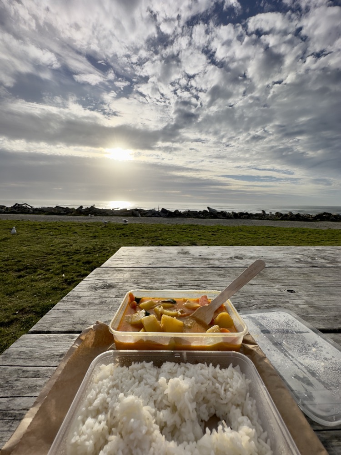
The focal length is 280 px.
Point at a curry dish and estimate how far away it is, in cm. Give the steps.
Location: (172, 316)
Endpoints: (124, 313), (233, 321)
Span in the image = sqrt((233 - 124)**2 + (321 - 313)**2) = 109 px
Actual span ~ 14.7 cm
Depth = focal length * actual span / span in the image = 280 * 14.7 / 109 = 37.8 cm
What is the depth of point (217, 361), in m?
0.300
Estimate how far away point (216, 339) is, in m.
0.328
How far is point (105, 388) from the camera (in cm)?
26.7
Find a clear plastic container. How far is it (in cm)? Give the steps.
Location: (173, 336)
Endpoints: (109, 326), (247, 331)
Span in the image = sqrt((247 - 109)**2 + (331 - 326)**2) = 138 px
Actual span ~ 16.2 cm
Depth = focal length * actual span / span in the image = 280 * 16.2 / 138 = 32.9 cm
